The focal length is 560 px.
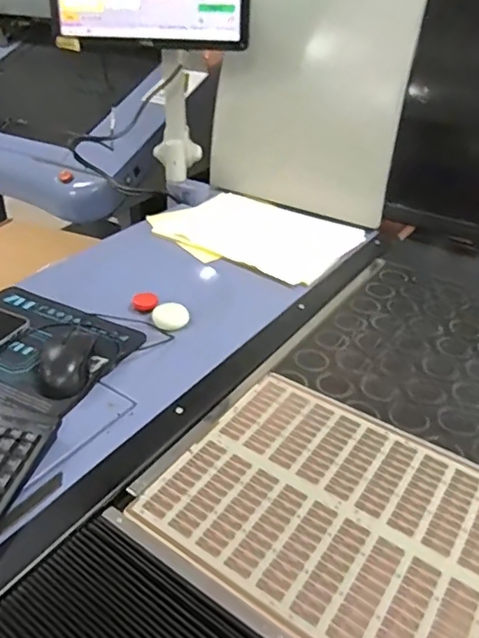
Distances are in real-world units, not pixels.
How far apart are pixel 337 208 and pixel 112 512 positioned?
0.740 meters

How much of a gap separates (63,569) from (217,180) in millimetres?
854

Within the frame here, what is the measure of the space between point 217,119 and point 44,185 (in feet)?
2.471

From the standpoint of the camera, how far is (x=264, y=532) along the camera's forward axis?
49.9cm

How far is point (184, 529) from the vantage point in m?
0.494

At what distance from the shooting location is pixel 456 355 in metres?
0.737

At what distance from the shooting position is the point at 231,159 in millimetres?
1131

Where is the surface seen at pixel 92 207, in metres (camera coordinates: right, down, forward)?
(-0.450, -0.341, 1.667)

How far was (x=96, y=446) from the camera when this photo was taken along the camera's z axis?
1.863 ft

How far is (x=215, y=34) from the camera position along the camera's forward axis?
0.957 metres

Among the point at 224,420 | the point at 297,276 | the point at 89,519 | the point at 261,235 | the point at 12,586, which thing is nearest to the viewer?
the point at 12,586

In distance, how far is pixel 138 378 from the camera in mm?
659

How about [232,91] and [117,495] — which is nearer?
[117,495]

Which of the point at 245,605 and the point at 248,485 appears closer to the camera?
the point at 245,605

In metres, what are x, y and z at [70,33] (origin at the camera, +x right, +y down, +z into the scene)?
(-0.315, -0.532, 1.004)

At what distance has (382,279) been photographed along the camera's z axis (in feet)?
2.922

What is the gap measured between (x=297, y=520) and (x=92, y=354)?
12.38 inches

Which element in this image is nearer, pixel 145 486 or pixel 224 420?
pixel 145 486

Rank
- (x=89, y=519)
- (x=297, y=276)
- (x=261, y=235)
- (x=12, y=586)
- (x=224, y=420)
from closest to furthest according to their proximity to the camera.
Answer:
(x=12, y=586) < (x=89, y=519) < (x=224, y=420) < (x=297, y=276) < (x=261, y=235)

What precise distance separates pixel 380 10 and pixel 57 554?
956 millimetres

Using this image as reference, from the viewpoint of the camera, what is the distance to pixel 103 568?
1.523ft

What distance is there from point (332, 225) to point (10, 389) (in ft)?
2.168

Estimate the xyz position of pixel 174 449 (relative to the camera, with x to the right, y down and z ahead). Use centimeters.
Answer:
(-6.7, 13.3, 57.2)
